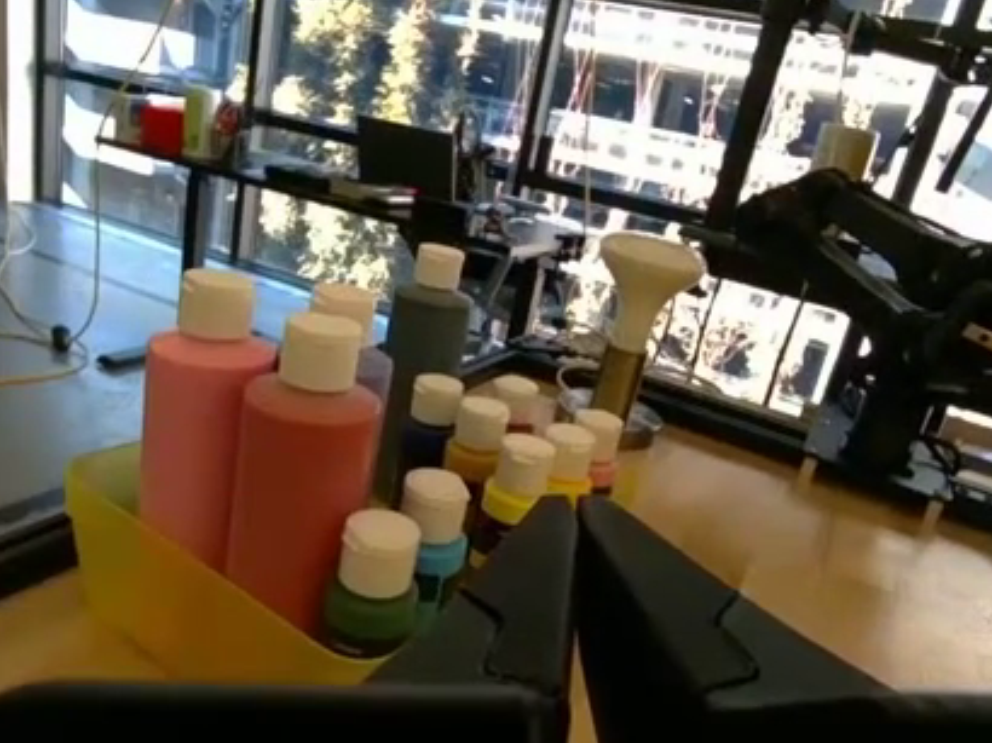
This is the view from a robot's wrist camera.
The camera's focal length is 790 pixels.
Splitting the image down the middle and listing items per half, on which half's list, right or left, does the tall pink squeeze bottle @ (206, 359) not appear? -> right
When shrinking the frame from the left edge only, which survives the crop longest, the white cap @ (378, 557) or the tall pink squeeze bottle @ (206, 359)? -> the white cap
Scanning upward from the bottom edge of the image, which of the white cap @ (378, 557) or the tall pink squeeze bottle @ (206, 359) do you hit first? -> the white cap
